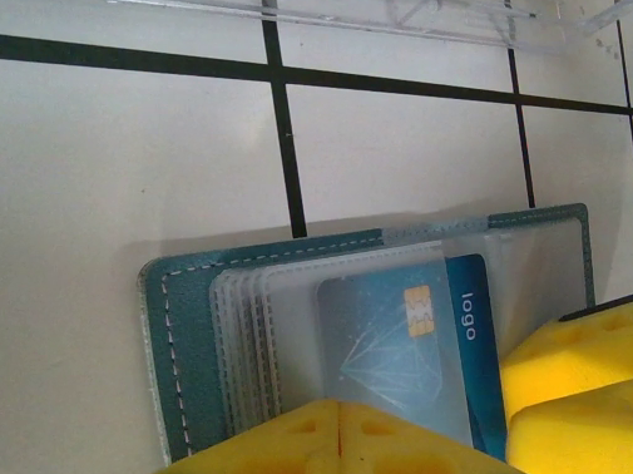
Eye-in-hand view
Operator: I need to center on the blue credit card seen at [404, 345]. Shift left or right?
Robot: Right, no doubt.
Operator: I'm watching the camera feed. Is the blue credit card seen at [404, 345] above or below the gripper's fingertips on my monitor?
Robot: The blue credit card seen at [404, 345] appears above the gripper's fingertips in the shot.
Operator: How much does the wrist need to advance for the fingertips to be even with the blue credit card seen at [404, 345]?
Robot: Around 0.021 metres to go.
